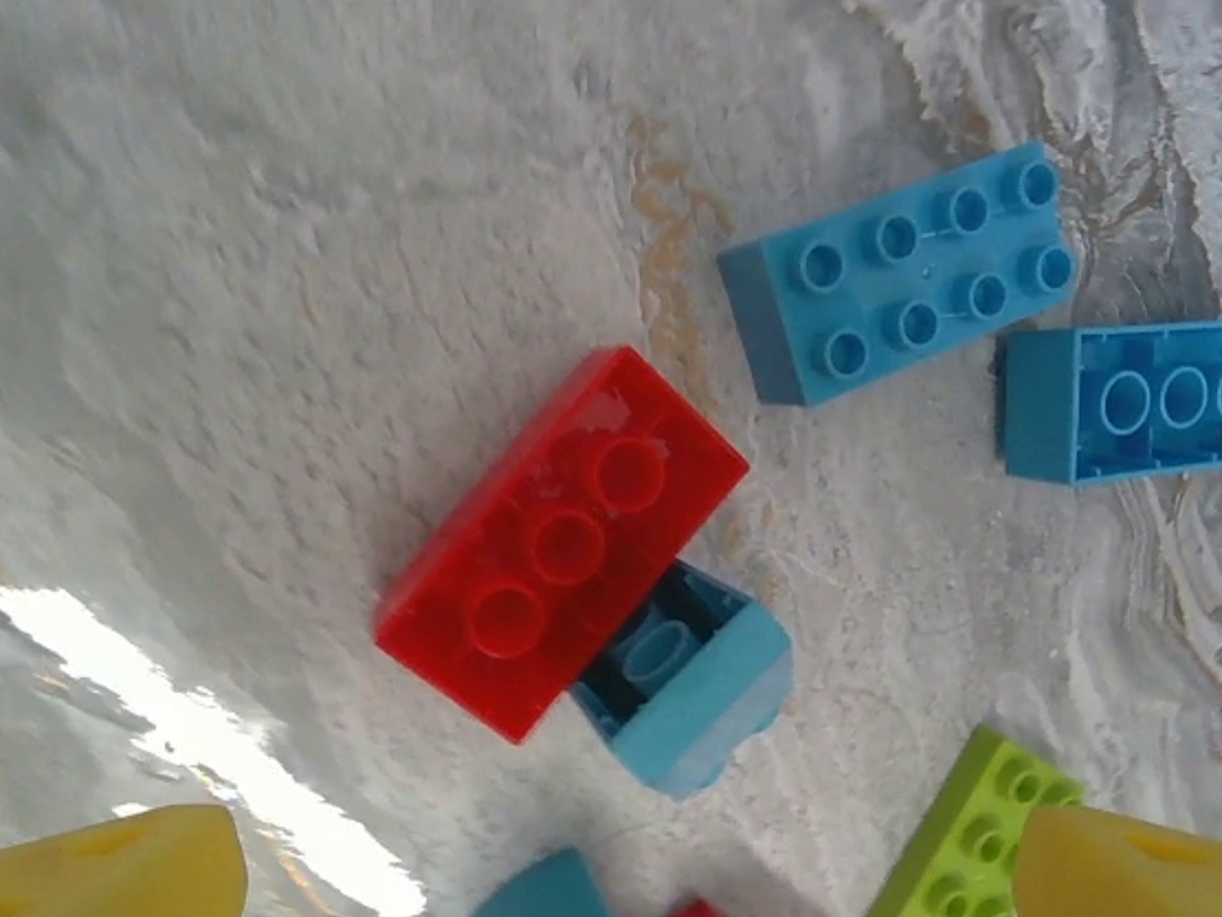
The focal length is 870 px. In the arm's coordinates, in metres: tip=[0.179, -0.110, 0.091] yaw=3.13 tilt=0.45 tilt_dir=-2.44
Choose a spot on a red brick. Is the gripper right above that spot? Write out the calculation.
Red brick: pixel (563, 539)
Where the gripper would land: (511, 686)
Error right in the image: about 0.010 m
Error up in the image: about 0.025 m
Image right, in the arm's axes = (cos(yaw), sin(yaw)) = (cos(3.13), sin(3.13)) = (-1.000, 0.012)
Image up, in the arm's axes = (-sin(yaw), cos(yaw)) = (-0.012, -1.000)
Move = error right * image right + error up * image up = 0.010 * (-1.000, 0.012) + 0.025 * (-0.012, -1.000) = (-0.010, -0.025) m
Target = tip + move = (0.179, -0.110) + (-0.010, -0.025) = (0.169, -0.135) m
Distance to move = sqrt((-0.010)^2 + (-0.025)^2) = 0.027 m
Lined up (within 0.02 m)? 0.027 >= 0.02, so no
